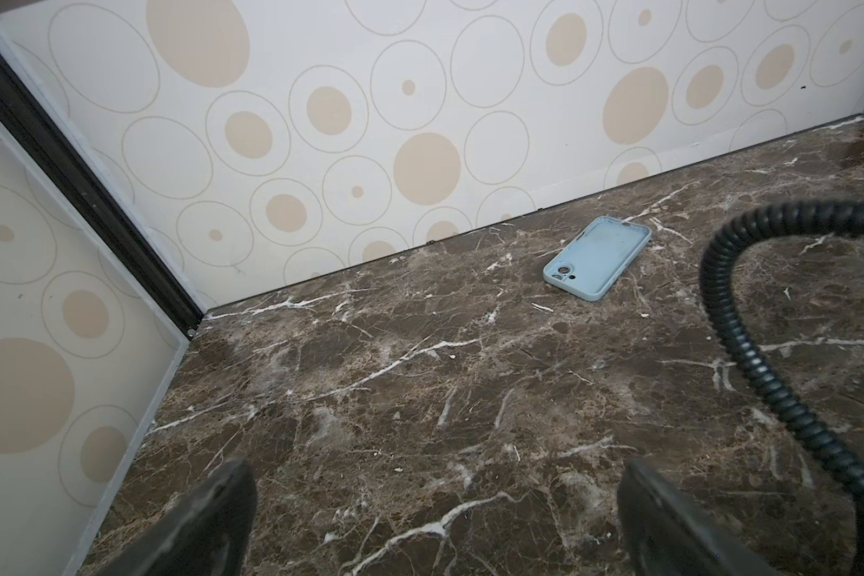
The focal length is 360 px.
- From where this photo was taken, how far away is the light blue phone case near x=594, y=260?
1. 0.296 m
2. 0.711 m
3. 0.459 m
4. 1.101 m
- 3.
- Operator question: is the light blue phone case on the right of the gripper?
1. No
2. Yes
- 2.
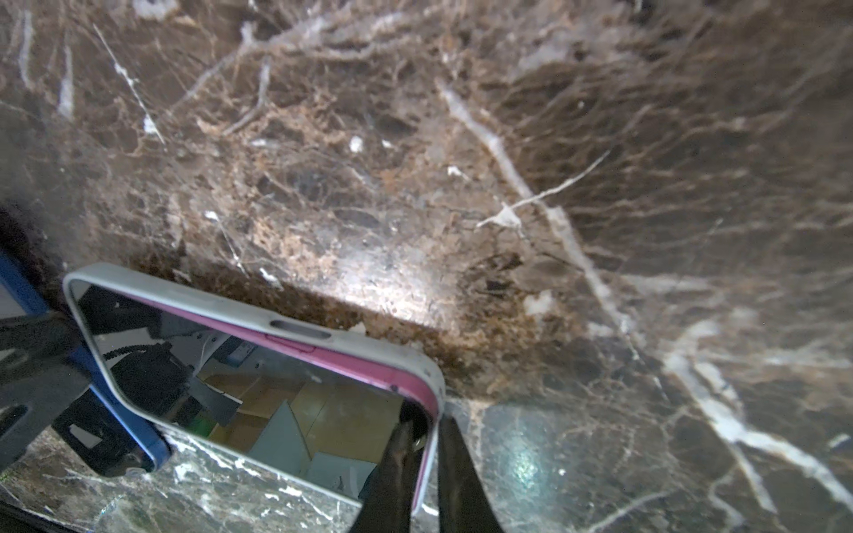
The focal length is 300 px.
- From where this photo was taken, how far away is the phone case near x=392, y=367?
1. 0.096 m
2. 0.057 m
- 1.
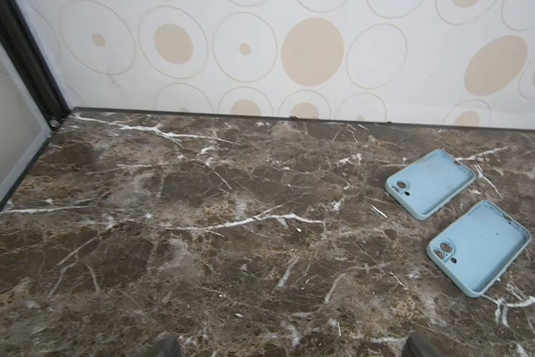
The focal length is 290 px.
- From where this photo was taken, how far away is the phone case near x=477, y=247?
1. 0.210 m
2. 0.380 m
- 2.
